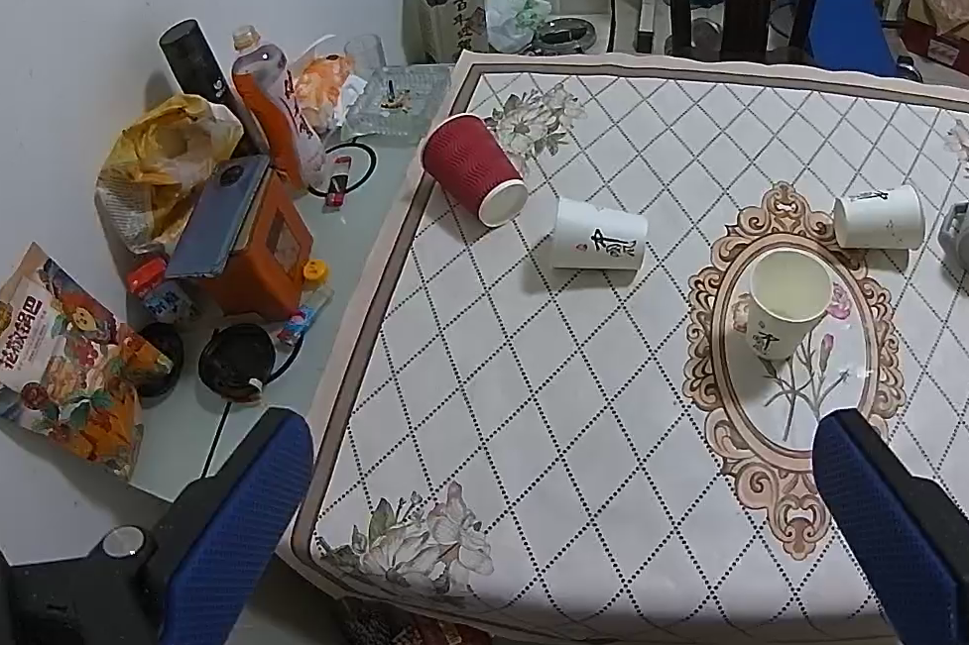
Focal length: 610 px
Q: Seen from the camera, does reaching the ornate oval medallion from its right put the hand between the plain white paper cup at pixel (590, 235) and the ornate oval medallion?
A: no
Q: Which direction, left or right, is a sideways-moving arm going if it passes over the ribbed red paper cup at pixel (463, 155) before the ornate oval medallion?
A: right
Q: If the image is revealed gradually from the bottom up, which of the ornate oval medallion or the ribbed red paper cup at pixel (463, 155) appears first?
A: the ornate oval medallion
